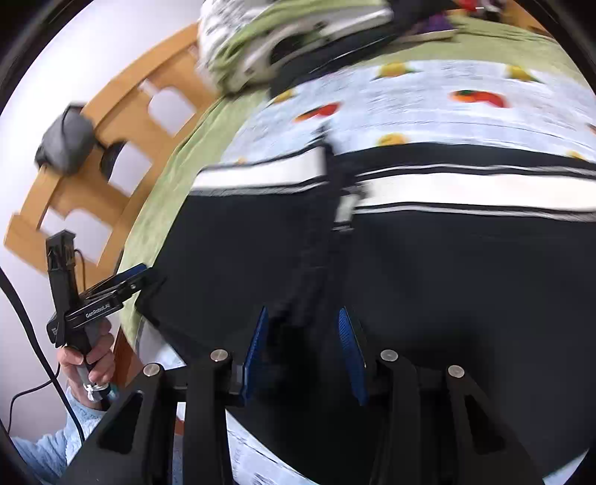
### How far is the spot at (373, 308) away from the wooden bed rail at (128, 128)?
79.6 cm

### which one is more distant the spot at (421, 339) or the wooden bed rail at (128, 128)
the wooden bed rail at (128, 128)

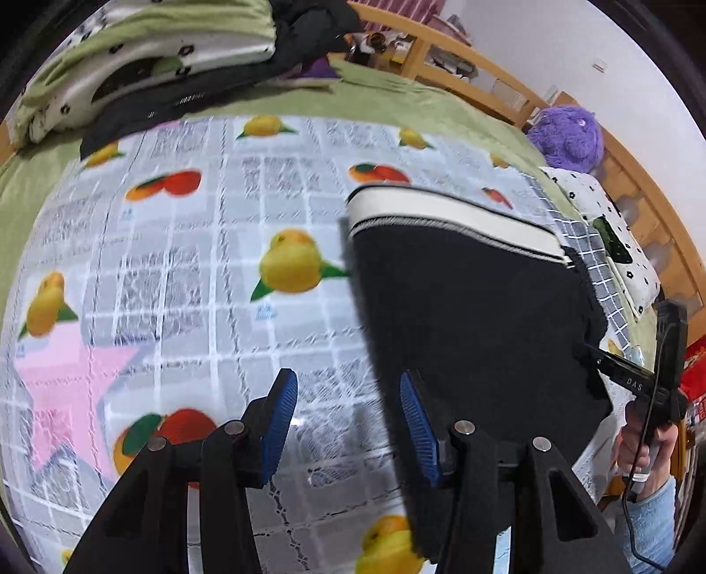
### How far is the bed at (396, 101) away from the fruit-printed cloth at (177, 246)?
62.6 cm

### which one is more distant the fruit-printed cloth at (177, 246) or the bed at (396, 101)
the bed

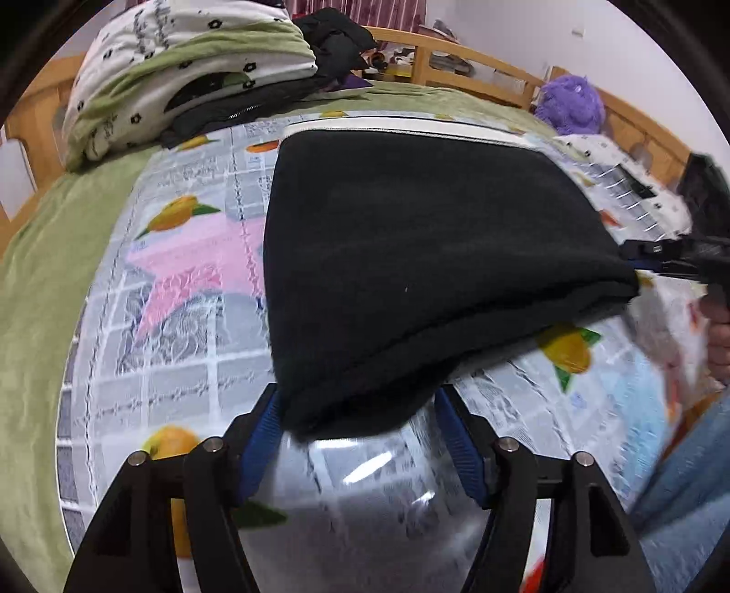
### How far is the spot at (262, 527) away from the fruit-print cloth at (182, 319)?
12.2 cm

### which one is more distant the spot at (217, 374) or the spot at (406, 210)
the spot at (406, 210)

